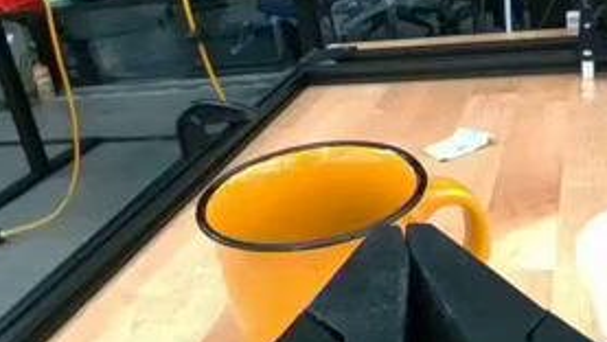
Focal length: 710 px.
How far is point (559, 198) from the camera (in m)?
0.493
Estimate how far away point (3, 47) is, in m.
2.903
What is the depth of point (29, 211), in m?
2.711
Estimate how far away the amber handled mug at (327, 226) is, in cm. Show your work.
Physical size ≈ 12.1 cm
Endpoints: (222, 271), (444, 178)
Size in the image = √((444 - 222)² + (271 - 178)²) = 241 px
Distance from the camera = focal length · physical size / size in the image = 710 · 12.1 / 241 = 35.6 cm
